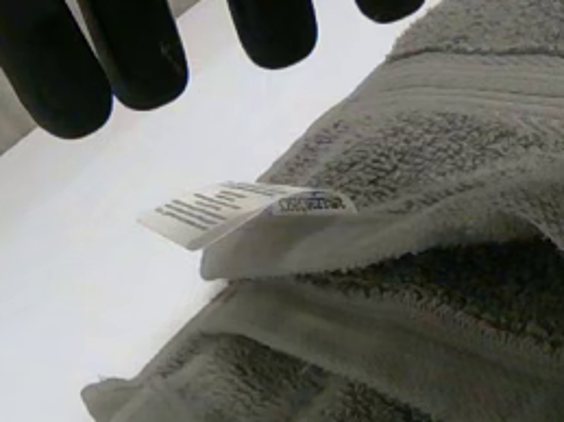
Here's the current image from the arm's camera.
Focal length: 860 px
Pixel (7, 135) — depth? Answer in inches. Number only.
25.4
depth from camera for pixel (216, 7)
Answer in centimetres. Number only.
65.3
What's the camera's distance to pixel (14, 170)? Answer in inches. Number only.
23.2
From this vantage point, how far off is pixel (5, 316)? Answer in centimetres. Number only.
40.9
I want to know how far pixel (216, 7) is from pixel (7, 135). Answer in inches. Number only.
7.2
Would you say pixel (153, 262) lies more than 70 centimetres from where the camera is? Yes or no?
no
